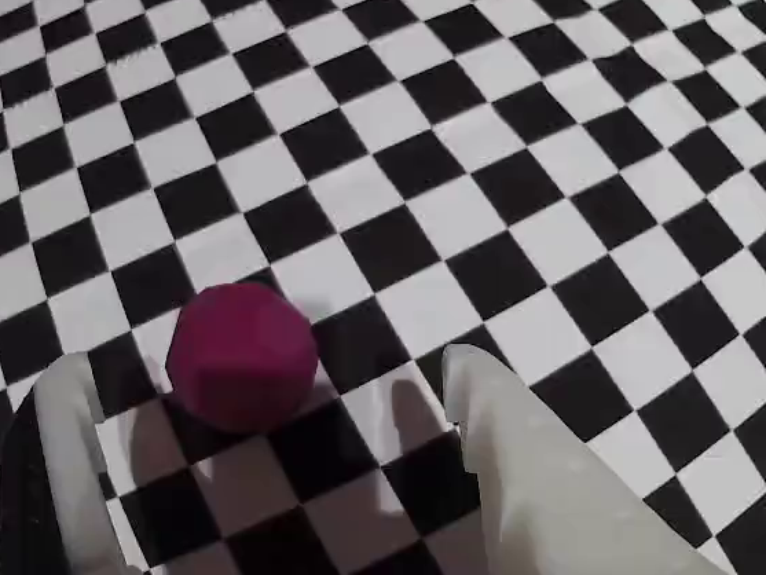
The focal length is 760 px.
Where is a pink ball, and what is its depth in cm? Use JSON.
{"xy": [241, 361], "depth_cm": 15.4}
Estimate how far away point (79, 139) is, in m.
0.223
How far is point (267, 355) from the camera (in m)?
0.155
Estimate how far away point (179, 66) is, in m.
0.239
